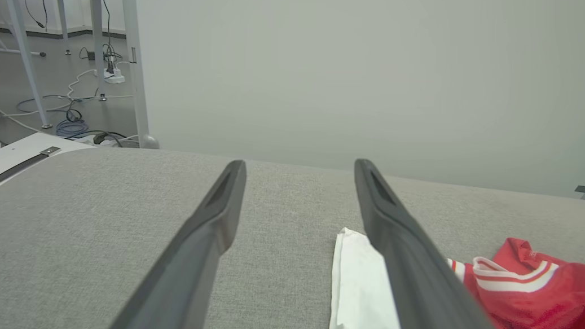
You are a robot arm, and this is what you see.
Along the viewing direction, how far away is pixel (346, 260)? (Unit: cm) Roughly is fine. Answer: 27 cm
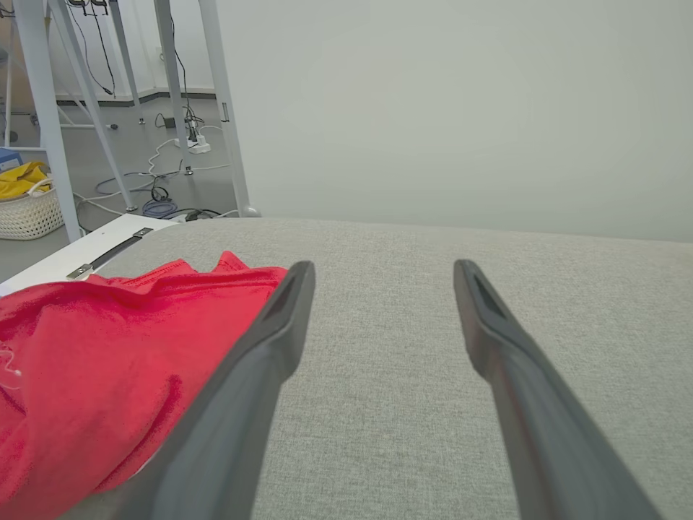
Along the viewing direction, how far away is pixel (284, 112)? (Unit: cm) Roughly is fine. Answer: 63 cm
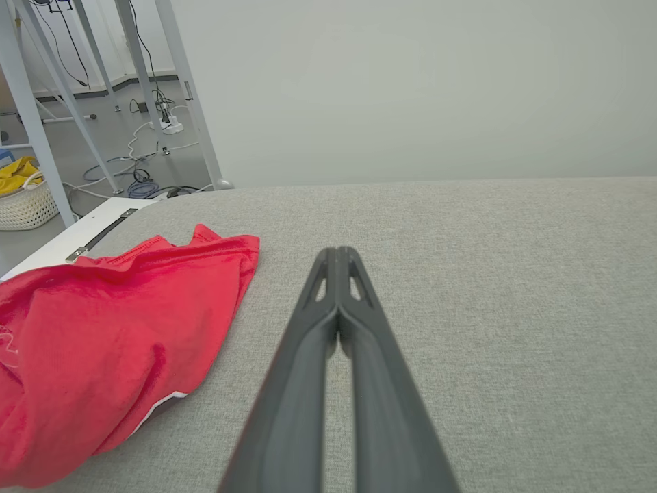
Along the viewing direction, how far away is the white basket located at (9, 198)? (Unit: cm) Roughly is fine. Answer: 102 cm
